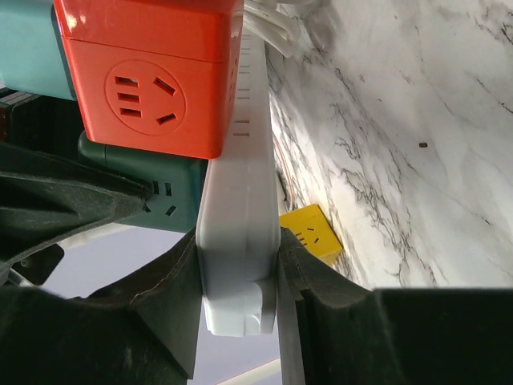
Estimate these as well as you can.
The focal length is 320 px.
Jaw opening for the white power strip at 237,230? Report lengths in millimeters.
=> About 28 mm
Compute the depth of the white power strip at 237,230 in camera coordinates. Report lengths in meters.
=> About 0.111 m
